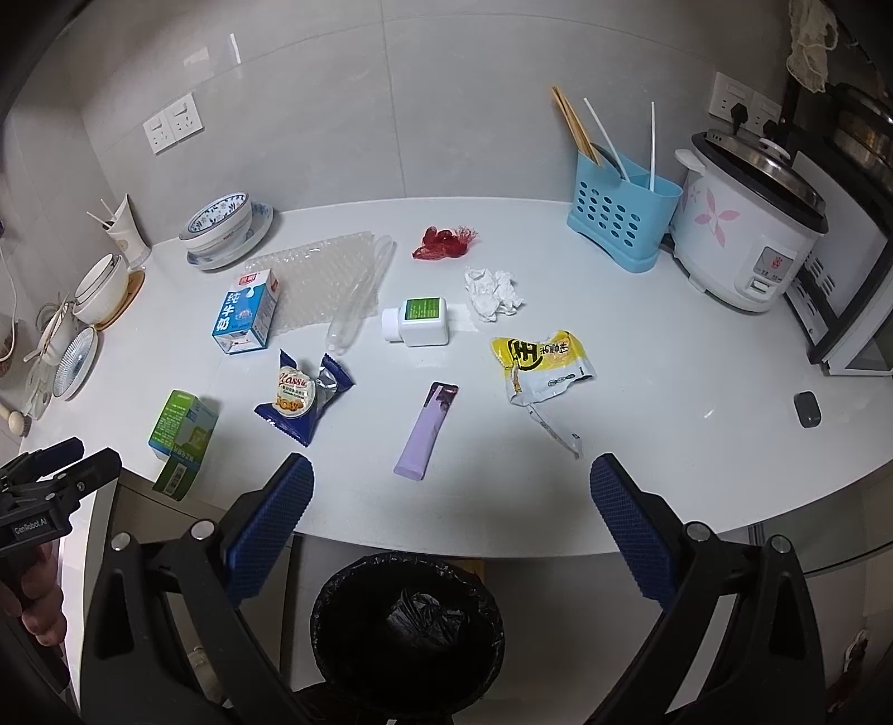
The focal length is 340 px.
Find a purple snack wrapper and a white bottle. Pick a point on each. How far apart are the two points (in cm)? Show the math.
Purple snack wrapper: pixel (330, 381), depth ≈ 33.5 cm
White bottle: pixel (417, 323), depth ≈ 34.9 cm
Difference in the image plane ≈ 10.6 cm
Depth difference = 34.9 − 33.5 = 1.4 cm
Total distance = √(difference in the image plane² + depth difference²) = √(10.6² + 1.4²) = 10.7 cm
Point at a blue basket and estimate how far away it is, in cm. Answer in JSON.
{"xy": [624, 217], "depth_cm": 40.1}
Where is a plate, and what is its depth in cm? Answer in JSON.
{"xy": [262, 212], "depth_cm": 54.8}
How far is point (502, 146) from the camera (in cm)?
47.8
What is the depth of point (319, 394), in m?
0.326
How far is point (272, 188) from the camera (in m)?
0.544
